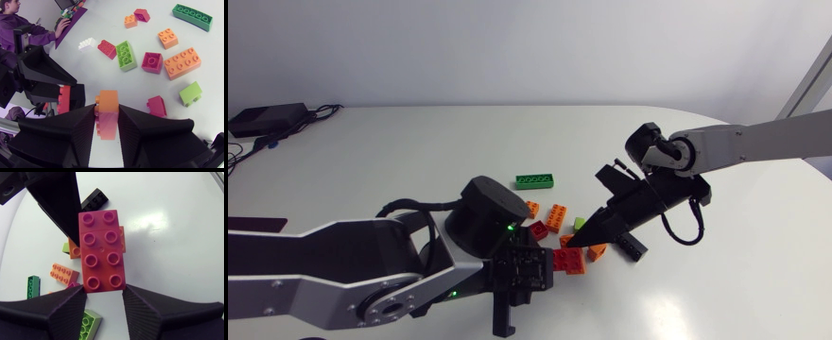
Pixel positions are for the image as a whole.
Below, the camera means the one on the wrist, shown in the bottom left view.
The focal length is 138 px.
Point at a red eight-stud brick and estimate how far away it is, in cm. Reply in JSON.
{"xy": [100, 251], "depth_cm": 10.3}
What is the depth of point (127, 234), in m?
0.232
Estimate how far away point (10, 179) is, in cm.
11.0
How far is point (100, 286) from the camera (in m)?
0.099
